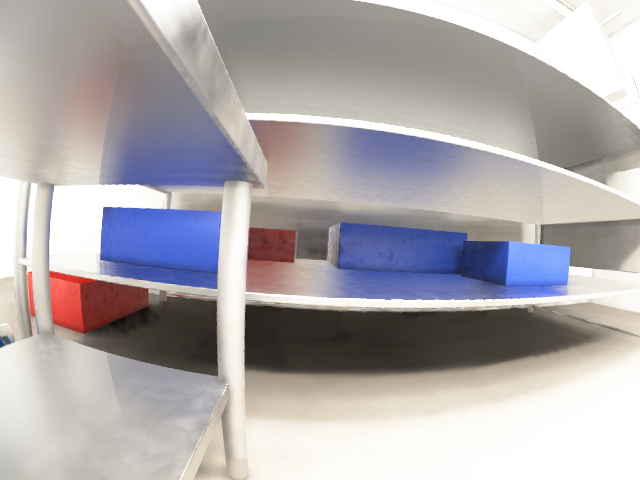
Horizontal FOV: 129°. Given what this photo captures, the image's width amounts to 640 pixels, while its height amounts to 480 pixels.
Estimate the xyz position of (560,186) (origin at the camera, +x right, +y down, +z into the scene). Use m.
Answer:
(1.178, -0.262, 1.031)

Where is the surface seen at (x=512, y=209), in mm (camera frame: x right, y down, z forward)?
(1495, -237, 1859)

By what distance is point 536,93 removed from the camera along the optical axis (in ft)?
3.724

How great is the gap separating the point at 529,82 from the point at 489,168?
68.6 cm

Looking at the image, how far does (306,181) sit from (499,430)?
1.569 m

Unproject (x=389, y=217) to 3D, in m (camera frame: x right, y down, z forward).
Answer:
(0.652, -0.211, 2.615)

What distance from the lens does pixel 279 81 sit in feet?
4.863

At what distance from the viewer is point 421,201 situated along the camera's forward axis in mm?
2020

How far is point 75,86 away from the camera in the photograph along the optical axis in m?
0.139

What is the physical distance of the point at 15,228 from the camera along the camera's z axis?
0.705m

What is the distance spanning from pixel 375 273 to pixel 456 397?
79.8 centimetres

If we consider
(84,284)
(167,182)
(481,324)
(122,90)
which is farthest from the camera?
(481,324)

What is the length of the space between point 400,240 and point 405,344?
2.232 ft

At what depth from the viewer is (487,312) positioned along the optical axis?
2595 mm

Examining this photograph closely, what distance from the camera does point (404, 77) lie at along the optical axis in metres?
1.328

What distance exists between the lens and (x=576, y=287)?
1098 millimetres

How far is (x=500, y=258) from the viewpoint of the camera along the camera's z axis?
1233 mm

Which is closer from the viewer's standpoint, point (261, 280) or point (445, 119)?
point (261, 280)

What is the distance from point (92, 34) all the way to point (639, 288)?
7.472ft

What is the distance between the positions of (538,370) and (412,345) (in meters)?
0.830

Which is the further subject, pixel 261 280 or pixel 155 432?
pixel 261 280

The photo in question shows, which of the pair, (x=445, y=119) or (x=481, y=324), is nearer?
(x=445, y=119)

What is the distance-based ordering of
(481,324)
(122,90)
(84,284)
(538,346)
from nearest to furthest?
(122,90) < (84,284) < (538,346) < (481,324)
